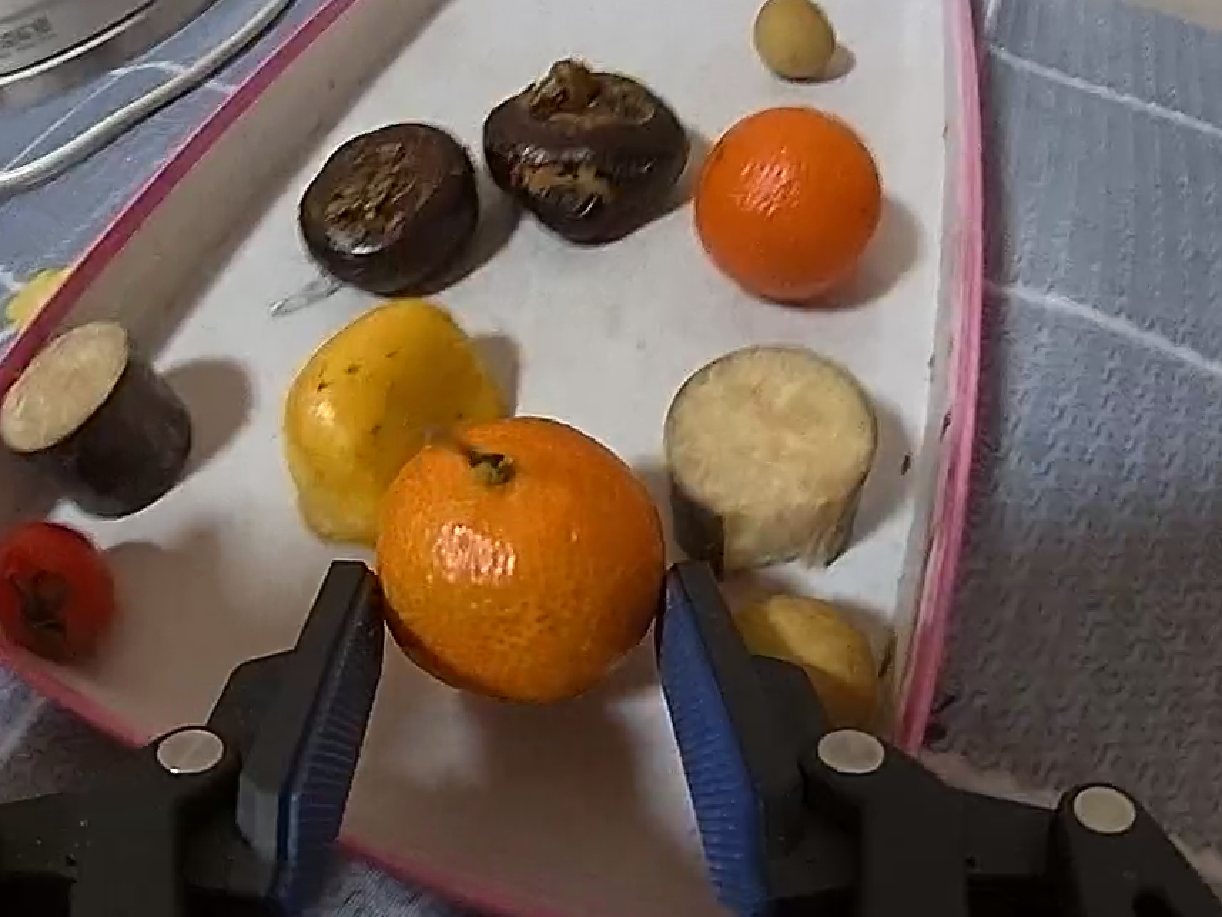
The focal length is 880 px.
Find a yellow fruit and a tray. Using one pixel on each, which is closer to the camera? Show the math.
Yellow fruit: pixel (389, 380), depth ≈ 15.0 cm
Tray: pixel (555, 817), depth ≈ 12.0 cm
Comparison: 12.0 < 15.0
Answer: tray
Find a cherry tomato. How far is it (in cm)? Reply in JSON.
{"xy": [49, 574], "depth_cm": 13.7}
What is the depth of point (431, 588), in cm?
10.7
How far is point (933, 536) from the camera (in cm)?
11.6
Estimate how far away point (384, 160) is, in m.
0.20
